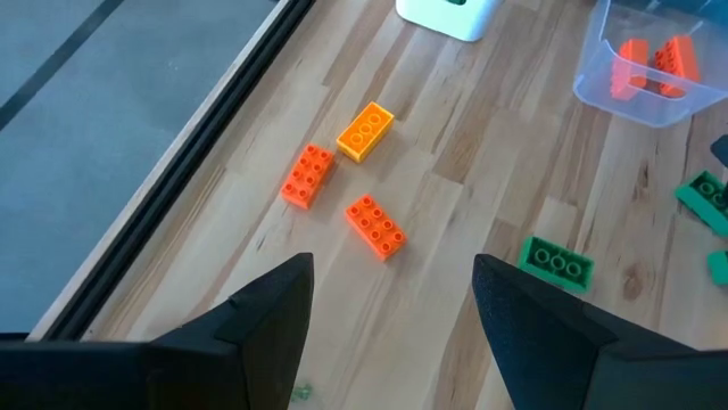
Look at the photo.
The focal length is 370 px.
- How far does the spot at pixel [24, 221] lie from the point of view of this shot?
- 125 cm.
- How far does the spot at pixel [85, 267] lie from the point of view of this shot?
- 36 cm.
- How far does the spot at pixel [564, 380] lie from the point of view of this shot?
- 7 cm.
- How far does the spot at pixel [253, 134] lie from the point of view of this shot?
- 42 cm.
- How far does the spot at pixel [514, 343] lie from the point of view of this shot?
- 9 cm.
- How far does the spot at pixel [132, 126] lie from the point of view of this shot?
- 138 cm.
